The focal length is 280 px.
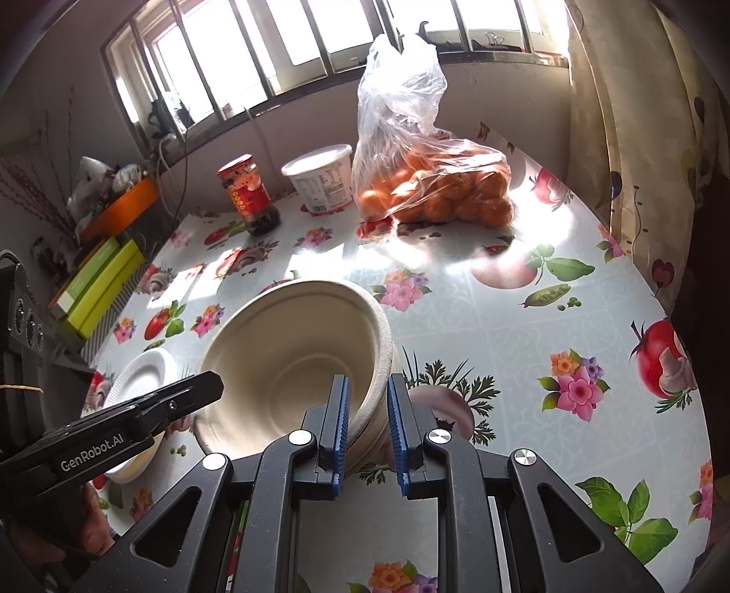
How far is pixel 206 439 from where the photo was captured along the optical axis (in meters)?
0.13

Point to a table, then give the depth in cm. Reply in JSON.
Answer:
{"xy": [524, 346], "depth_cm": 18.6}

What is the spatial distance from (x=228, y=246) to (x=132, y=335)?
0.25 metres

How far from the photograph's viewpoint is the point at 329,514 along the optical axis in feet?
0.48

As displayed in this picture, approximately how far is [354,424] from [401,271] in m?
0.20

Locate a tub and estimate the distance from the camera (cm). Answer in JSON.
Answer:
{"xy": [321, 177], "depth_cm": 38.0}

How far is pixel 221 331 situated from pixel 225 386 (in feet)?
0.12

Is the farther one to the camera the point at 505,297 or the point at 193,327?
the point at 193,327

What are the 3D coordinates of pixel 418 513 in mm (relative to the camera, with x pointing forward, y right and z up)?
(133, 32, -120)

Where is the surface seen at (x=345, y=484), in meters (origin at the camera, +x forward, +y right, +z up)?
(0.158, -0.012, -0.113)

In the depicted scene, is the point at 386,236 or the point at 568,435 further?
the point at 386,236

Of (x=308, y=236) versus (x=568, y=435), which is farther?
(x=308, y=236)

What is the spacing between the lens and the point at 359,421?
0.11 metres

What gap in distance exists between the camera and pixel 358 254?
323 millimetres

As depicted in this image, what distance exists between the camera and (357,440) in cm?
11.2

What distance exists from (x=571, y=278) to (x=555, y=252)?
41 mm

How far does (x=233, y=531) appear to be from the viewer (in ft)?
0.18

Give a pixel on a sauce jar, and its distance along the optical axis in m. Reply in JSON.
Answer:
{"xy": [248, 194], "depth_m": 0.399}

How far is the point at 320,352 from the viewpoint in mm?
193

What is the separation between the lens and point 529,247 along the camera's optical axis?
10.08 inches
